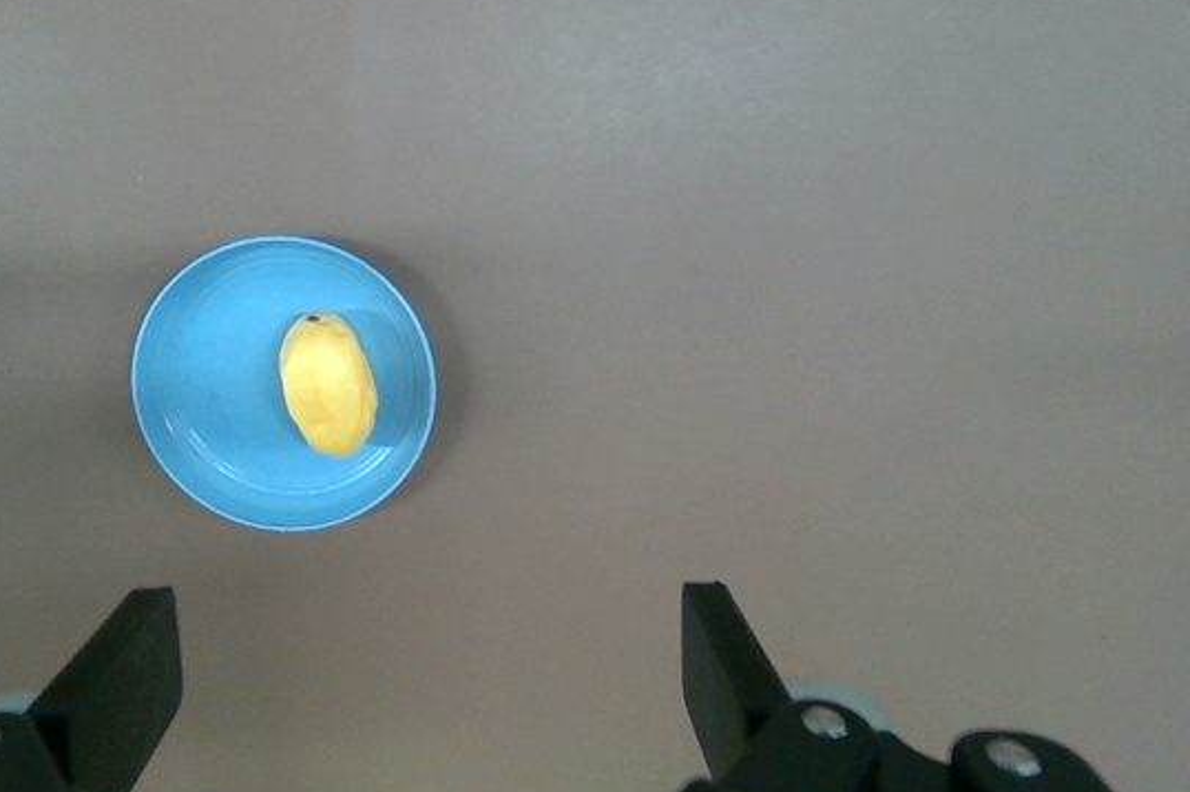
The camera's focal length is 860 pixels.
The width of the light-blue plate seen at (209, 401) is 20 centimeters.
Relative to the camera, the light-blue plate seen at (209, 401) sits at a depth of 57 centimeters.
